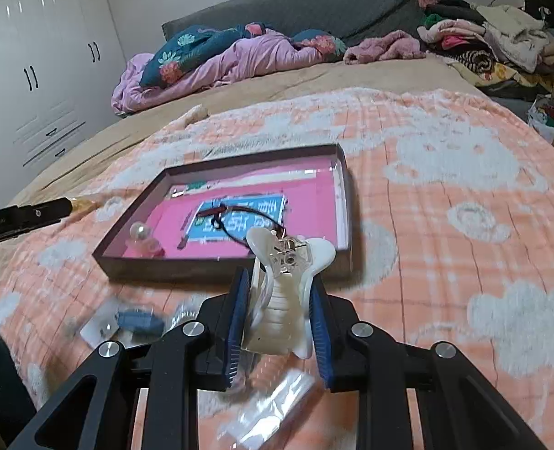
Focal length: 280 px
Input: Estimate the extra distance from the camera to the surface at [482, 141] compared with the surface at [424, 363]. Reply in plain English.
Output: The extra depth of the surface at [482, 141] over the surface at [424, 363] is 0.311m.
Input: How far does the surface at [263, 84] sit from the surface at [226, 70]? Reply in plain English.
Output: In the real scene, the surface at [226, 70] and the surface at [263, 84] are separated by 0.423m, point to point.
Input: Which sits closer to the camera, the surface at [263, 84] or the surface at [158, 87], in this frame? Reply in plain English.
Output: Looking at the surface at [263, 84] and the surface at [158, 87], the camera sits closer to the surface at [263, 84].
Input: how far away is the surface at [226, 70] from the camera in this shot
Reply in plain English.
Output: The range from the camera to the surface at [226, 70] is 1.406m.
